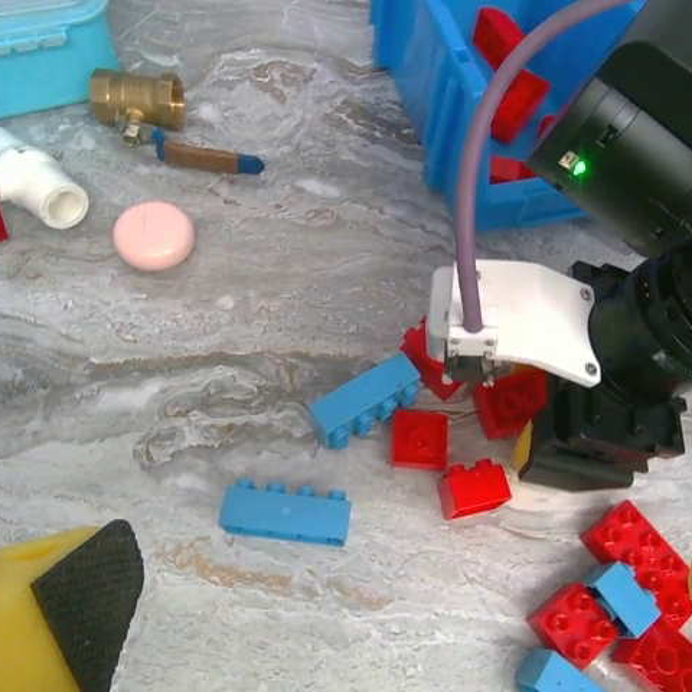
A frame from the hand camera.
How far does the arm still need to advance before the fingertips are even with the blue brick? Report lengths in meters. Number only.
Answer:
0.150
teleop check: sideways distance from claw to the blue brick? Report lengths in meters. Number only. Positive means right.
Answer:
-0.062
